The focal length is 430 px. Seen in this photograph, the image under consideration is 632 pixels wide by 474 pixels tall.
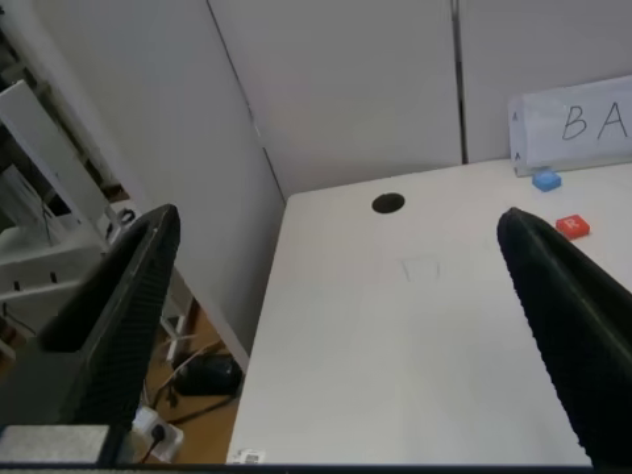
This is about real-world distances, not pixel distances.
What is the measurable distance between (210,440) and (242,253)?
0.839 metres

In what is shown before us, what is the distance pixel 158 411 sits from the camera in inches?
56.86

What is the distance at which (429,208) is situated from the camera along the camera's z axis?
731mm

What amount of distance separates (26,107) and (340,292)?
100.0 centimetres

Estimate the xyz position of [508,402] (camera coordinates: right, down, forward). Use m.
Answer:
(0.205, 0.176, 0.457)

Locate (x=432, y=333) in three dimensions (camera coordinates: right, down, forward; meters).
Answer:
(0.148, 0.123, 0.546)

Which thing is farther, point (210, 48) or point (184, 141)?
point (210, 48)

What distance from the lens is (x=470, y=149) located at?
78.1 cm

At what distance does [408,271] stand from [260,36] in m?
0.460

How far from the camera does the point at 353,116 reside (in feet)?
2.550

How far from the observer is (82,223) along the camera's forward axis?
1.265 m

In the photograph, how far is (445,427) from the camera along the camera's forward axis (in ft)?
1.489

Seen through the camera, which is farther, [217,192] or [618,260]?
[217,192]

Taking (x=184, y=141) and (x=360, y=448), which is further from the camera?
(x=184, y=141)

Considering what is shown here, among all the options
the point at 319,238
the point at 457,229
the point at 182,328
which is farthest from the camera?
the point at 182,328

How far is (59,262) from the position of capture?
4.706 feet

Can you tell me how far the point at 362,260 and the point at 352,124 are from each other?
0.881 ft

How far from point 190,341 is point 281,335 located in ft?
3.697

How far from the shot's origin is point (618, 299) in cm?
8.8

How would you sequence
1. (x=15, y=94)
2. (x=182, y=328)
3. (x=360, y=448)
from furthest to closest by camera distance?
(x=182, y=328) → (x=15, y=94) → (x=360, y=448)

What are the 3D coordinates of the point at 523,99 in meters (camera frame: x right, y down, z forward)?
(0.340, -0.226, 0.703)

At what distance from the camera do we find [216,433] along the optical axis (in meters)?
1.325

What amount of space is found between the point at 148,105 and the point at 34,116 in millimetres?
786
